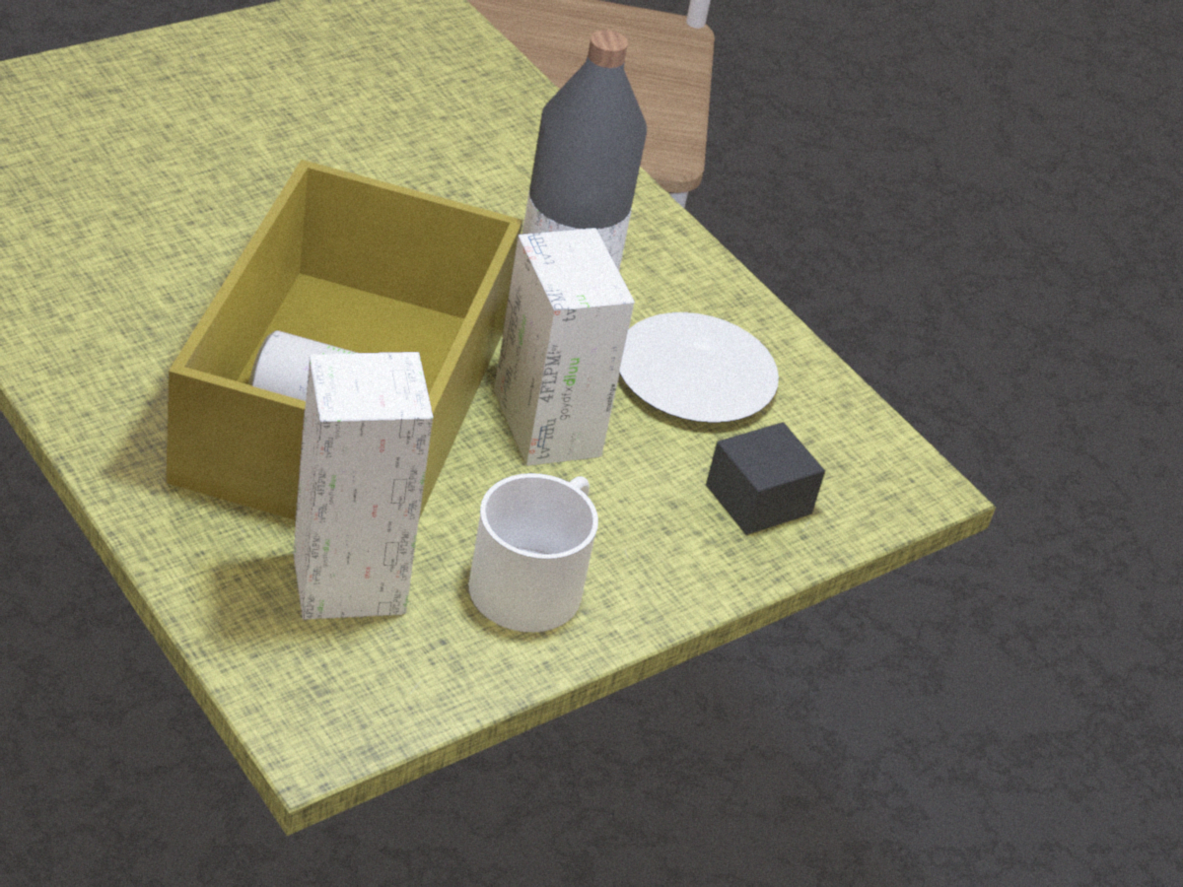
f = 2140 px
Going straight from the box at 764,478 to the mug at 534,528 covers 0.6 feet.
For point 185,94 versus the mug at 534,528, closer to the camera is the mug at 534,528.
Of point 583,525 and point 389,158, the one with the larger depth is point 389,158.
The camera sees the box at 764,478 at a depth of 5.7 feet.
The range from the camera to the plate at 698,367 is 6.3 feet.
